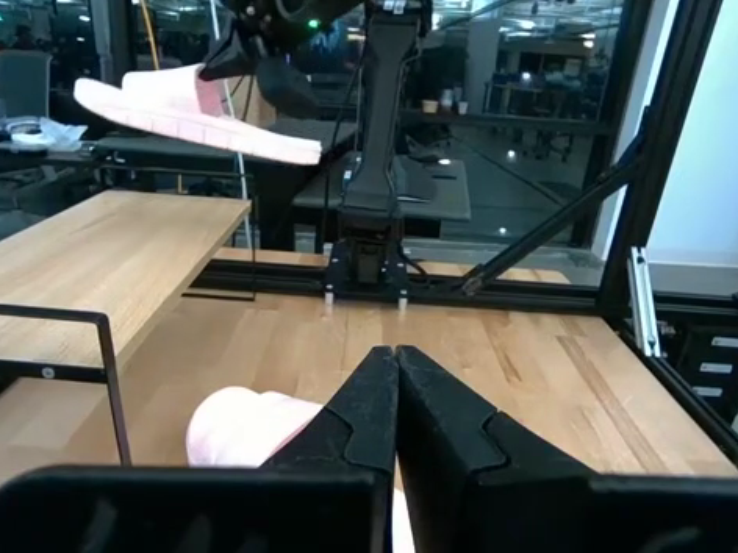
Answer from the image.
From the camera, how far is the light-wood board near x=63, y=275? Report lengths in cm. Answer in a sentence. The z-distance from the camera to the light-wood board near x=63, y=275 is 40.5 cm.
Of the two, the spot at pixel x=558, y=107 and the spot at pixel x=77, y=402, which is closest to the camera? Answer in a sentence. Of the two, the spot at pixel x=558, y=107 and the spot at pixel x=77, y=402, the one nearest the camera is the spot at pixel x=77, y=402.
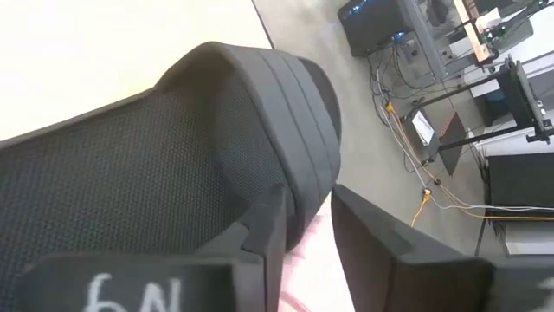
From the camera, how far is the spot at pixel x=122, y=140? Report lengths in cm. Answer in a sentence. The z-distance from the camera to the spot at pixel x=122, y=140 is 10.4 cm.
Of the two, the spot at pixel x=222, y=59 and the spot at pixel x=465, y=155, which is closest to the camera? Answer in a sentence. Of the two, the spot at pixel x=222, y=59 and the spot at pixel x=465, y=155, the one nearest the camera is the spot at pixel x=222, y=59.
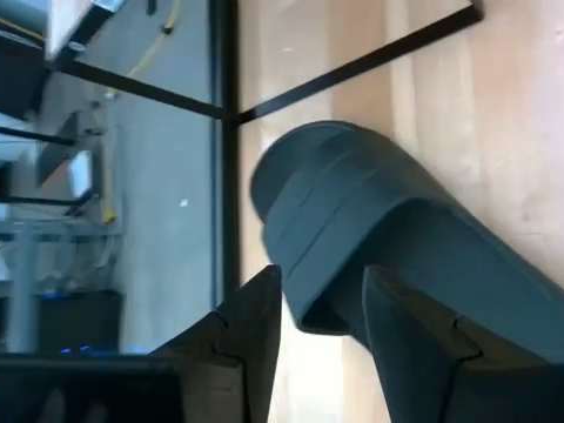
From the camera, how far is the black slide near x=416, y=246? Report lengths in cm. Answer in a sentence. The z-distance from the camera to the black slide near x=416, y=246 is 18.7 cm.
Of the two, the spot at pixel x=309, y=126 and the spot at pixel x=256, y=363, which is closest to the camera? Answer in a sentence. Of the two, the spot at pixel x=309, y=126 and the spot at pixel x=256, y=363, the one nearest the camera is the spot at pixel x=256, y=363.
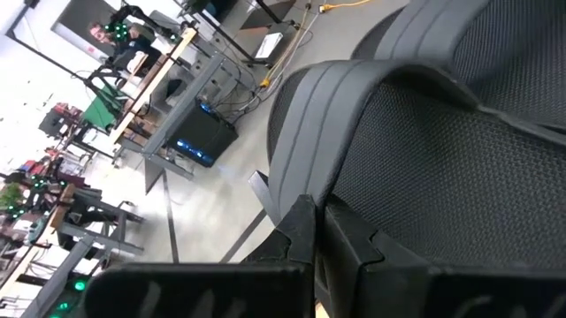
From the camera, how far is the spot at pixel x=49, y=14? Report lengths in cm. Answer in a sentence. The z-distance from the camera to the spot at pixel x=49, y=14 is 280.4 cm.
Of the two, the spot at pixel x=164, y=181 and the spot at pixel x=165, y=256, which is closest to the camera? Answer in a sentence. Of the two, the spot at pixel x=164, y=181 and the spot at pixel x=165, y=256, the one nearest the camera is the spot at pixel x=165, y=256.
